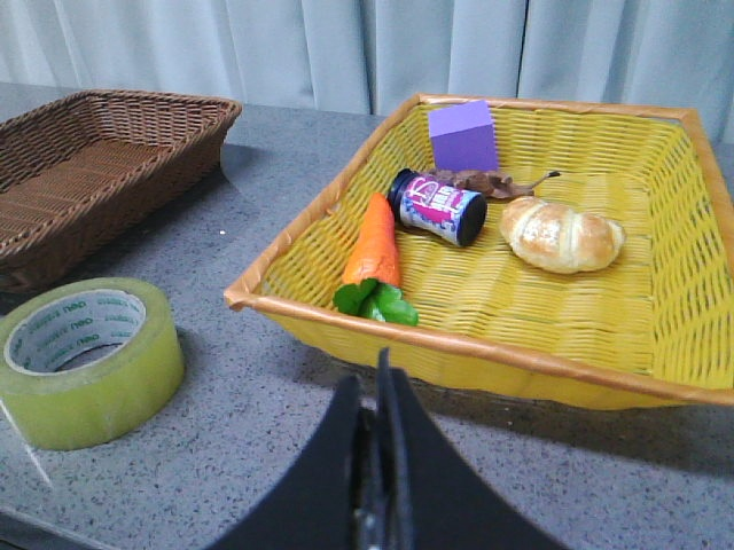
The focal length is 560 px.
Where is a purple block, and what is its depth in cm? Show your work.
Position in the image: (463, 135)
Endpoints: (431, 141), (495, 134)
Span in pixels = sqrt((495 - 431)^2 + (141 - 134)^2) = 64 px
Real span ≈ 5.9 cm
Distance from the camera = focal length * real span / span in pixels = 560 * 5.9 / 64 = 51.6 cm
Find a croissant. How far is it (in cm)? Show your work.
Position in the image: (562, 234)
Endpoints: (500, 219), (616, 257)
Span in pixels = sqrt((616 - 500)^2 + (257 - 219)^2) = 122 px
Real span ≈ 9.2 cm
Distance from the camera = focal length * real span / span in pixels = 560 * 9.2 / 122 = 42.2 cm
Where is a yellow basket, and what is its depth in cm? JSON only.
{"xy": [482, 343], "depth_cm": 29.1}
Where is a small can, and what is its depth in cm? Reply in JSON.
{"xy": [436, 207], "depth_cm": 47.5}
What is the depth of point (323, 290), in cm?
40.9
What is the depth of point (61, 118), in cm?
67.7
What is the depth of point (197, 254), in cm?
51.3
